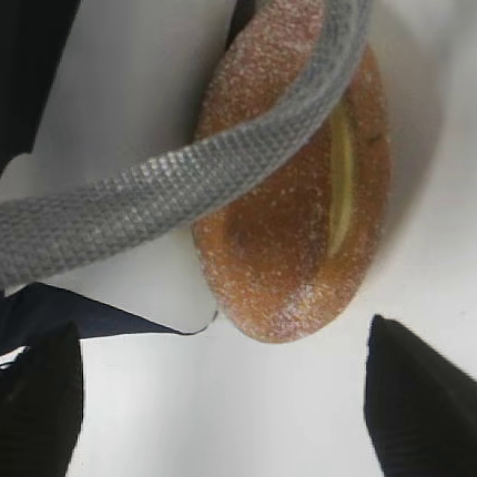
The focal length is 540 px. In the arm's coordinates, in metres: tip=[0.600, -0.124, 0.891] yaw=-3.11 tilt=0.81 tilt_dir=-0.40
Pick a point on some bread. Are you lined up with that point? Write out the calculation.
Bread: at (287, 252)
Spot straight below the gripper: (412, 291)
Offset right in the picture ≈ -0.013 m
Offset up in the picture ≈ 0.019 m
Picture right, in the arm's axes = (cos(yaw), sin(yaw)) = (cos(-3.11), sin(-3.11)) = (-1.000, -0.032)
Picture up, in the arm's axes = (-sin(yaw), cos(yaw)) = (0.032, -1.000)
Move = offset right × picture right + offset up × picture up = -0.013 × (-1.000, -0.032) + 0.019 × (0.032, -1.000) = (0.014, -0.019) m
Target = tip + move = (0.600, -0.124) + (0.014, -0.019) = (0.614, -0.143) m
Length of the move = √(0.014² + (-0.019)²) = 0.024 m
Lined up (within 0.02 m)? 0.024 ≥ 0.02, so no
